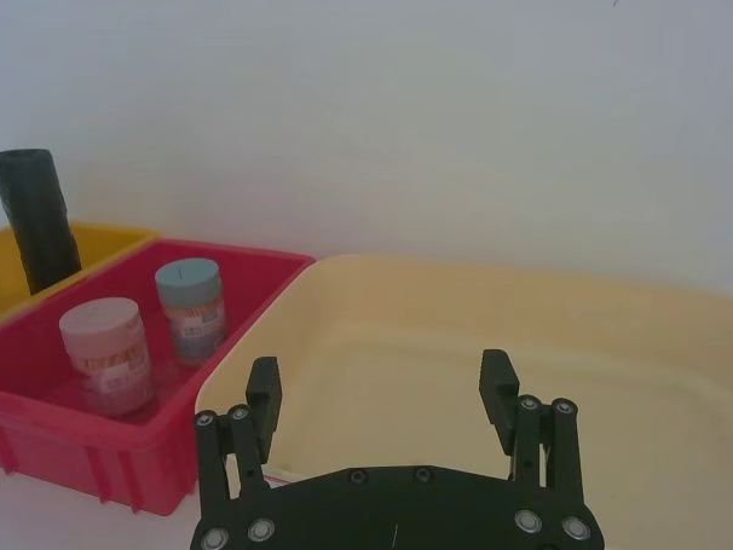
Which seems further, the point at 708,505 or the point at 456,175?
the point at 456,175

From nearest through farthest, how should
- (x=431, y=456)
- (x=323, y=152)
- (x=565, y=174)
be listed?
(x=431, y=456) < (x=565, y=174) < (x=323, y=152)

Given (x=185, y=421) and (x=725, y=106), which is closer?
(x=185, y=421)

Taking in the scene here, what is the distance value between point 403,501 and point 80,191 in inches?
21.62

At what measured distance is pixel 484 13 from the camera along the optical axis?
13.79 inches

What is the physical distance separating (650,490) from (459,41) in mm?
333

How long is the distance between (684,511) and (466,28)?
0.351 meters

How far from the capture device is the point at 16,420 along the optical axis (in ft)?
0.805

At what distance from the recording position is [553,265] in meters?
0.411

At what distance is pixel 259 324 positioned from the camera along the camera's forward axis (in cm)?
32.0

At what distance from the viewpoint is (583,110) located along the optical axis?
1.176ft

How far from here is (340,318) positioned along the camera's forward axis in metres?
0.436

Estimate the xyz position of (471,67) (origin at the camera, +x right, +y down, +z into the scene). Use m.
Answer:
(0.081, -0.161, 0.368)

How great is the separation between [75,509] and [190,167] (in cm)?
31.8

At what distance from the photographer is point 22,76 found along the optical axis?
481 mm

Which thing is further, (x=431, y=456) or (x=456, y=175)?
(x=456, y=175)

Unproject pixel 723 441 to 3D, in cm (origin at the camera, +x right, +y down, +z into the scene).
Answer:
(23.6, 11.0, 31.2)

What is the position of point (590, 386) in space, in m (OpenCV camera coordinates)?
(0.173, 0.086, 0.365)

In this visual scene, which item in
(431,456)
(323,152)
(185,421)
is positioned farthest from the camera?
(323,152)

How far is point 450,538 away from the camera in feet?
0.327

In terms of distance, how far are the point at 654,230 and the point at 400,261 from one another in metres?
0.204

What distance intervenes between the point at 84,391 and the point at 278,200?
23.8 centimetres

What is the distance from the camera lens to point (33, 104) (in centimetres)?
49.2
